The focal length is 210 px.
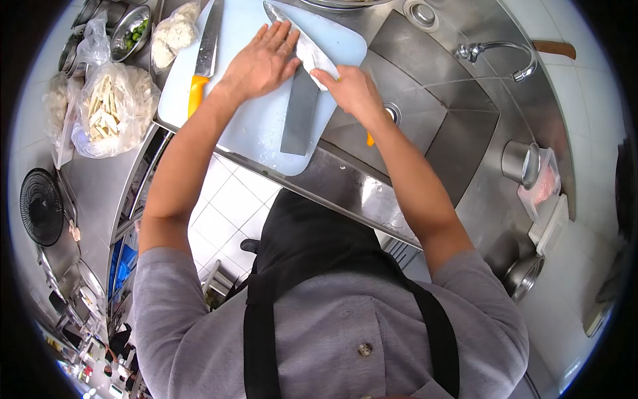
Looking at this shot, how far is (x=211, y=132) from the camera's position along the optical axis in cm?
25.1

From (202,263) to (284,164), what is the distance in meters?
1.662

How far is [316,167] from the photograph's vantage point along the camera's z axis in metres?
0.452

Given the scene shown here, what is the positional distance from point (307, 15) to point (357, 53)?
0.137 m

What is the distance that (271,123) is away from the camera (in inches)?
15.10

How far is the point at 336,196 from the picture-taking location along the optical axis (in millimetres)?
483

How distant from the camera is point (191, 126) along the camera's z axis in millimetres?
234

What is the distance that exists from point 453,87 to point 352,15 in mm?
521

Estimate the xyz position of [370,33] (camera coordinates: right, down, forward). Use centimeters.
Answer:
(10.8, -34.9, 34.9)

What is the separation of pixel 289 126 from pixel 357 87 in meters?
0.144

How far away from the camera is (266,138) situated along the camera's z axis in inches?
15.50

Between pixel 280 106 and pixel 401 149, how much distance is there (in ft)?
0.793

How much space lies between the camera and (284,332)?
0.486 ft

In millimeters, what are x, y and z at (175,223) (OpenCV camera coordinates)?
(-184, 42, 207)

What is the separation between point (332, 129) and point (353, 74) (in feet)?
1.400

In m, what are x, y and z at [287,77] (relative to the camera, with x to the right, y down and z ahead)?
(-0.059, -0.193, 0.307)

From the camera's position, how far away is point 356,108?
30.3 cm

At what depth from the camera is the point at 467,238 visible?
250 mm
